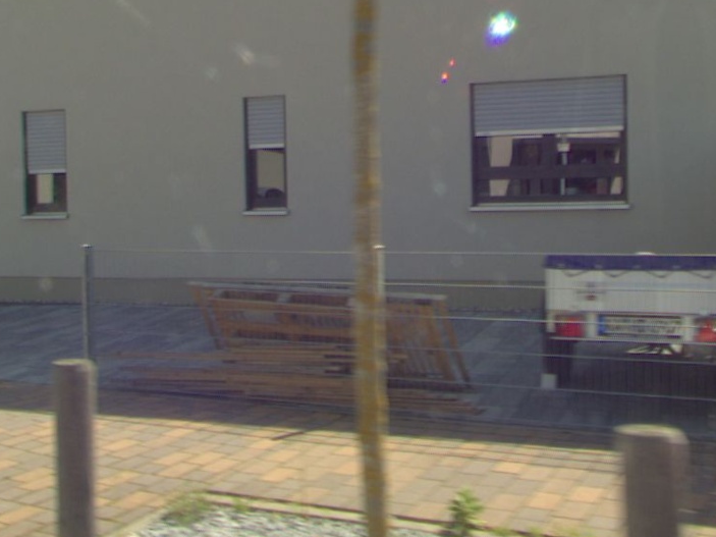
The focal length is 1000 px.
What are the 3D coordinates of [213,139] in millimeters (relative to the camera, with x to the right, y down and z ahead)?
(-1756, -1515, 12078)

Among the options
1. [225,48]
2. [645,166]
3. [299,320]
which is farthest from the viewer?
[225,48]

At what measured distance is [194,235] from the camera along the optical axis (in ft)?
40.2

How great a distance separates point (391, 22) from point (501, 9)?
4.15ft

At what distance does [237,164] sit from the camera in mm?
11982

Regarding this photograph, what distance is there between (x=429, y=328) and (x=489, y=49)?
505 centimetres

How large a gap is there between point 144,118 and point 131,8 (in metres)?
1.34

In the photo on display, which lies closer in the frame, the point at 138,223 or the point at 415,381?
the point at 415,381

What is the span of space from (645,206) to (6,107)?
324 inches

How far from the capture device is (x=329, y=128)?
11581mm

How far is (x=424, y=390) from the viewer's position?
23.2 ft

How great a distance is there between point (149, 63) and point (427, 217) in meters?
4.02

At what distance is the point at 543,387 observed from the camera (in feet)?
23.3

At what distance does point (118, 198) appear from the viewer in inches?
496

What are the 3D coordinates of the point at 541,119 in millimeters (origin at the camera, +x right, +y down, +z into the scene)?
(1975, -1549, 10738)

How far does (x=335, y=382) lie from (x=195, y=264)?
18.8 feet

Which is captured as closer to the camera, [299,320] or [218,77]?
[299,320]

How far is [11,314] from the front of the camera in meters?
12.0

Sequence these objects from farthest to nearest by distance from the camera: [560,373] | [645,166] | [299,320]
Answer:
[645,166] > [299,320] > [560,373]

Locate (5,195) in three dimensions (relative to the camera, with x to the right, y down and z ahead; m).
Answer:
(-4.67, -0.94, 13.20)

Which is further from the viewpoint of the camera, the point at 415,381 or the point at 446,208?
the point at 446,208

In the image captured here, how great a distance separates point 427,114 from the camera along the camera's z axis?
11129 millimetres

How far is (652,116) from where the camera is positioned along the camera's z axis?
33.8 feet
